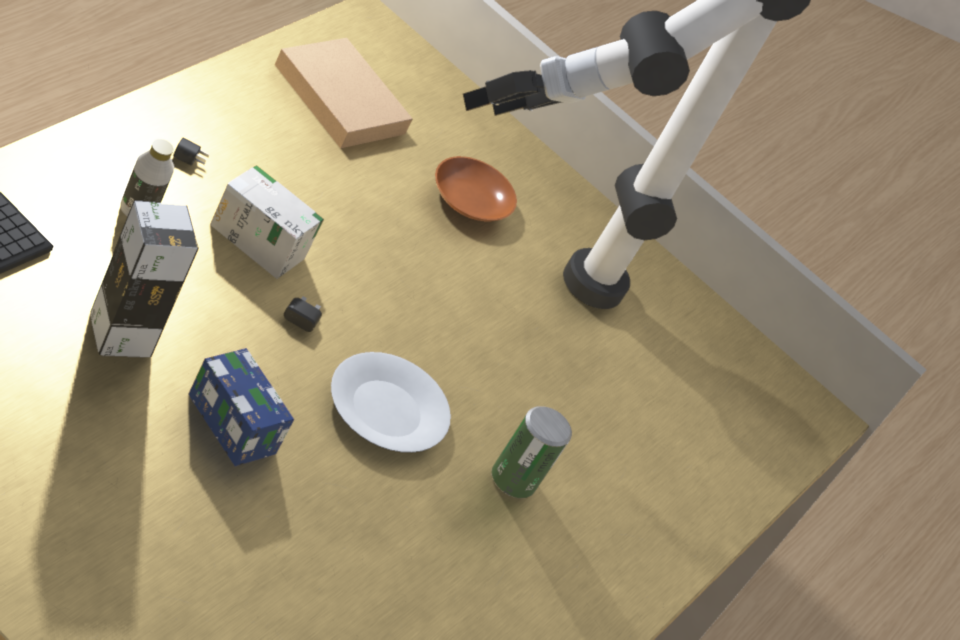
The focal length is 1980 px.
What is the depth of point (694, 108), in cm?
272.6
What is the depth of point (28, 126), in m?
3.842
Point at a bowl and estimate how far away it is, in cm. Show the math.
Position in the image: (475, 188)
Endpoints: (436, 170), (514, 209)
Size in the image = sqrt((514 - 436)^2 + (209 - 170)^2) = 87 px
Actual size ≈ 13.2 cm
Distance = focal length * actual size / size in the image = 1980 * 13.2 / 87 = 300.4 cm
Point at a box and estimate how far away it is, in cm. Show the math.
Position in the image: (240, 406)
Endpoints: (208, 358), (272, 454)
Size in the image = sqrt((272 - 208)^2 + (454 - 358)^2) = 115 px
Actual size ≈ 14.6 cm
Distance = focal length * actual size / size in the image = 1980 * 14.6 / 115 = 251.4 cm
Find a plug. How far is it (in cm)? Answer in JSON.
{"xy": [303, 314], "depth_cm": 267.5}
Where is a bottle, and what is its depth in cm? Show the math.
Position in the image: (149, 175)
Endpoints: (132, 172), (167, 186)
Size in the image = sqrt((167 - 132)^2 + (186 - 172)^2) = 38 px
Actual size ≈ 5.0 cm
Distance = focal length * actual size / size in the image = 1980 * 5.0 / 38 = 260.5 cm
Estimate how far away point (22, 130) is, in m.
3.828
